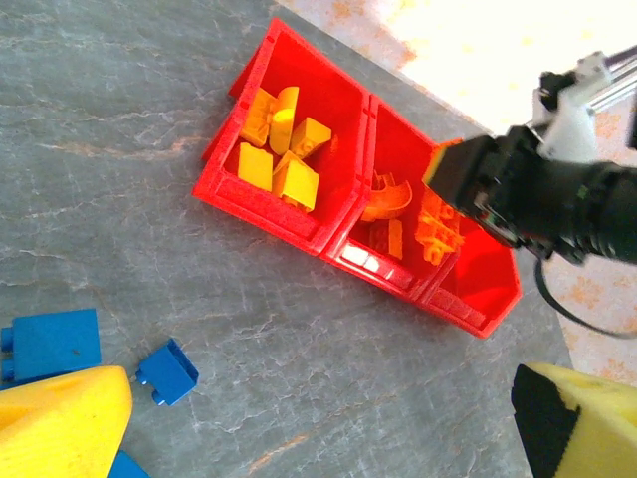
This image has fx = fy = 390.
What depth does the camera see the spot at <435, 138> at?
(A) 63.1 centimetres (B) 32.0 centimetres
A
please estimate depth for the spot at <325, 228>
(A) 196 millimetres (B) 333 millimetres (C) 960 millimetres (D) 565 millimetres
B
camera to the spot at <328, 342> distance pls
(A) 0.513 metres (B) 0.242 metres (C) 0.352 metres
C
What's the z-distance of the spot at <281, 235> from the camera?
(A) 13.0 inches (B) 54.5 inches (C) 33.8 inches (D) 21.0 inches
A
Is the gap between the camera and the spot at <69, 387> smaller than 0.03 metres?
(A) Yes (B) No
B
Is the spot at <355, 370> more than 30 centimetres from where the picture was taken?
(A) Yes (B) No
A
